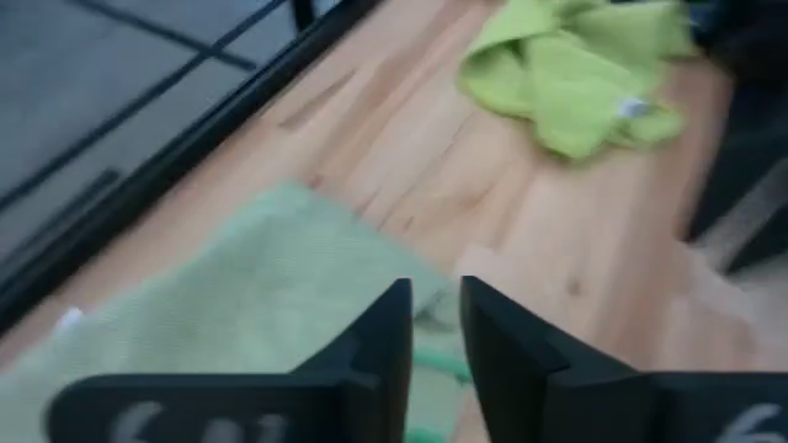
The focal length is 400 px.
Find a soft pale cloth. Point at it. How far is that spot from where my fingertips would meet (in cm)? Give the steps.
Where the fingertips would meet: pixel (434, 295), depth: about 11.0 cm
Soft pale cloth: pixel (562, 68), depth: about 33.2 cm
Forward = object depth - fingertip depth = 33.2 - 11.0 = 22.2 cm
Right of the fingertips: about 12.8 cm
Down from the fingertips: about -15.1 cm
Total distance = sqrt(forward^2 + right^2 + down^2) = sqrt(22.2^2 + 12.8^2 + (-15.1)^2) = 29.7 cm
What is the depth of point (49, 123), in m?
1.64
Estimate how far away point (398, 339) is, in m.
0.07
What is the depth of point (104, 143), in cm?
157.6
